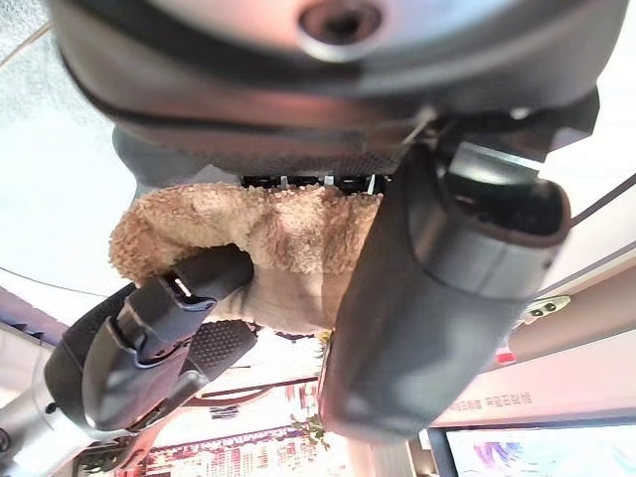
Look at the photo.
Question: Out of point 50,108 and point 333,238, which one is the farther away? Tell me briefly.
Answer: My answer is point 50,108.

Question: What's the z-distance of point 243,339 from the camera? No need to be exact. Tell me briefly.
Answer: Depth: 22 centimetres.

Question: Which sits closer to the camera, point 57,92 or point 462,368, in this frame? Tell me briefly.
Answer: Going with point 462,368.

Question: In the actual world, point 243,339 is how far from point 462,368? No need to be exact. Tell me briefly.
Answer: Around 19 centimetres, point to point.

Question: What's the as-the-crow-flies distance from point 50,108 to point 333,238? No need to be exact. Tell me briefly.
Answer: The distance is about 84 centimetres.

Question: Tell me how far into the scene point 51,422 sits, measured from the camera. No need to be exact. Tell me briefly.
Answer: The camera is 18 centimetres from point 51,422.

